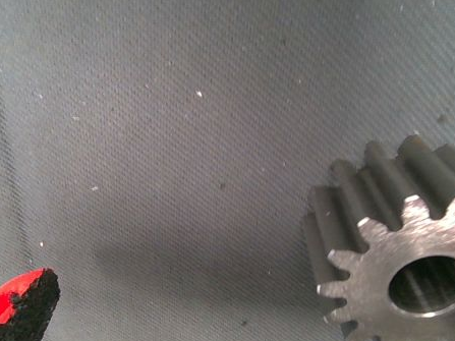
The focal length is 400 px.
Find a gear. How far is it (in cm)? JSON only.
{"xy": [418, 245], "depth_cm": 7.5}
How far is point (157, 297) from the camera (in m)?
0.11
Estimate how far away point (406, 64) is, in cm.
7.8
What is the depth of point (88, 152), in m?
0.09
